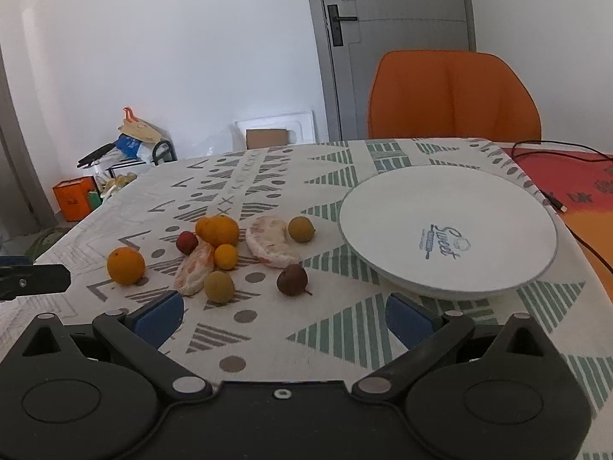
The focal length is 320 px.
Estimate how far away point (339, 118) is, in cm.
170.6
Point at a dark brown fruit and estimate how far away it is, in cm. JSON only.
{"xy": [293, 280], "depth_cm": 25.4}
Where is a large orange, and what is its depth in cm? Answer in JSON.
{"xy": [126, 265], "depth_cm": 29.5}
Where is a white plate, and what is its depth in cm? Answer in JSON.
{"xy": [448, 231], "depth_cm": 28.7}
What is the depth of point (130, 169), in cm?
187.6
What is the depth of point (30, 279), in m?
0.154
